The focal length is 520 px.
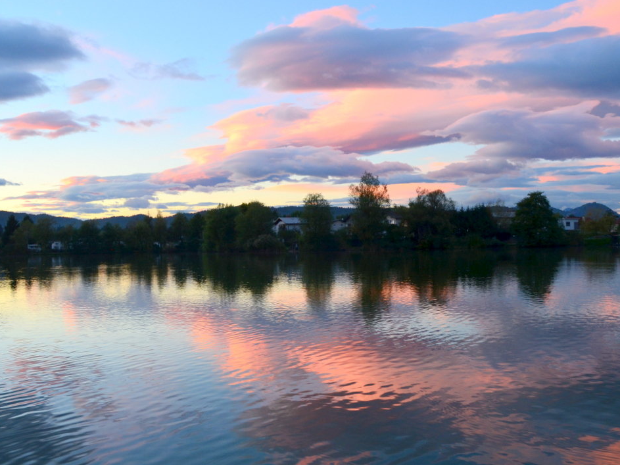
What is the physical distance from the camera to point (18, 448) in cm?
974

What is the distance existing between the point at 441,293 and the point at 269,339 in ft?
53.6

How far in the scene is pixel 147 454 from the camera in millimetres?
9443

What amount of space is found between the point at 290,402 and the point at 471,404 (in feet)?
13.6

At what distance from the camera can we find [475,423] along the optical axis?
1075 cm

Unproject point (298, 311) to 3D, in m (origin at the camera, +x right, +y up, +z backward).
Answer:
(-0.59, -4.09, -26.76)

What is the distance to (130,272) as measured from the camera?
206 feet

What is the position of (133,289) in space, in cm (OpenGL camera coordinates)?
(-1431, -459, -4142)

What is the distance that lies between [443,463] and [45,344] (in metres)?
16.2

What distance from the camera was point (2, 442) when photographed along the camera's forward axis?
10001 millimetres

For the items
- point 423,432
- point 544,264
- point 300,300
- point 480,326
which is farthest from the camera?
point 544,264

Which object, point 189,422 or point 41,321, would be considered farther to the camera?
point 41,321

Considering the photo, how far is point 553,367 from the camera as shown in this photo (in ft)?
49.1

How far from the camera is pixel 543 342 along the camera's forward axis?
1828 cm

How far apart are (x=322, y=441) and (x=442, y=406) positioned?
3301 mm

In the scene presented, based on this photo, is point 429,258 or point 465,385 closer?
point 465,385

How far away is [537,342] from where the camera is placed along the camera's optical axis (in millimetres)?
18276

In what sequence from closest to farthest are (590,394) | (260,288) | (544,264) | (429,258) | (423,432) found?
(423,432), (590,394), (260,288), (544,264), (429,258)

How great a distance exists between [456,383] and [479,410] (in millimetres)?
2052

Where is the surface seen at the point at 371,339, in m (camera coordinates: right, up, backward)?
(2.26, -3.96, -19.27)

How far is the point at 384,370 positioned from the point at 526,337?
7.21 meters

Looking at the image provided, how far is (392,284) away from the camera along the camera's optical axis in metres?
39.7

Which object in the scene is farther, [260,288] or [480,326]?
[260,288]
